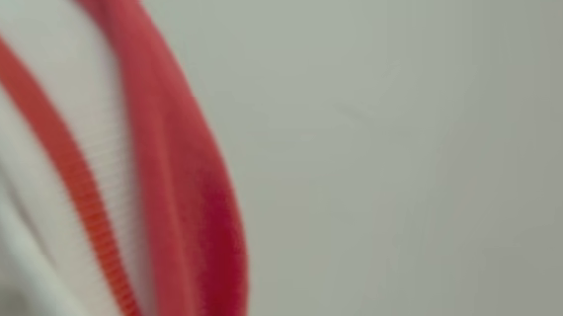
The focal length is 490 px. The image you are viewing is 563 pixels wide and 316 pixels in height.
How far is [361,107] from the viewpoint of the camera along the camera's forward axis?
0.469m

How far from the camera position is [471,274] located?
47.5cm

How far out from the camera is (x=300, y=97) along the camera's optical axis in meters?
0.455

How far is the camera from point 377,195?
46.5 centimetres

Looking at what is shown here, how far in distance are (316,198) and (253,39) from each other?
14.8cm

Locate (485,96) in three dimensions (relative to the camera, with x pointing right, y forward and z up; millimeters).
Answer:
(179, 492, 51)

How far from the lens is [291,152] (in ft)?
1.476

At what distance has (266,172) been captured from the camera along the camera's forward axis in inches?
17.35

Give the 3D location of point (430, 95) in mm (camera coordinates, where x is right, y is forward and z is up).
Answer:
(129, 483, 52)

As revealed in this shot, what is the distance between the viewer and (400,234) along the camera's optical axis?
0.463m

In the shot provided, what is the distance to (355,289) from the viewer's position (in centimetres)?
45.2

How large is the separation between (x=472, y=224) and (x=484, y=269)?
0.146 ft

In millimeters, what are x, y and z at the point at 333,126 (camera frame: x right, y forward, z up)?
(44, 462, 26)

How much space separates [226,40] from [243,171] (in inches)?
4.32

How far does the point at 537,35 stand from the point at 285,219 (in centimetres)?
28.1

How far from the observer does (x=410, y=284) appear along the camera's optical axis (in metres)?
0.463

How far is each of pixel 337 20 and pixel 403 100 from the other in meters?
0.092

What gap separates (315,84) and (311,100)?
0.54 inches
